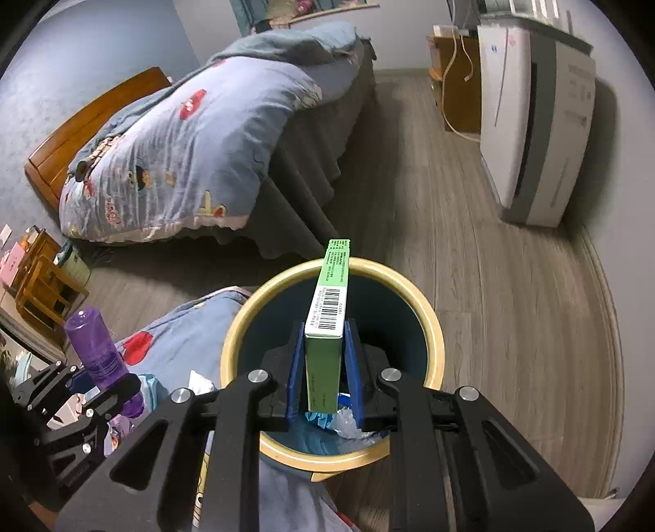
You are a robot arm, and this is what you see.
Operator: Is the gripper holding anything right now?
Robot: Yes, it is holding a green and white box with a barcode on it.
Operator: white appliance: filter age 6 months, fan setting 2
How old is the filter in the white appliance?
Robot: 6 months
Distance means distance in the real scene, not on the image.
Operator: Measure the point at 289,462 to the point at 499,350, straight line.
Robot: Roughly 47.2cm
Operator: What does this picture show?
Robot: It shows a black gripper holding a small carton above a waste bin in a bedroom.
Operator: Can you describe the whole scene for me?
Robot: A robot gripper holds a green and white box over a round bin with a yellow rim in a bedroom. A bed with a wooden headboard and a blue patterned quilt is on the left, and a tall white appliance stands by the wall on the right. A purple bottle and some blue patterned fabric are near the gripper, and the floor is grey wood-look.
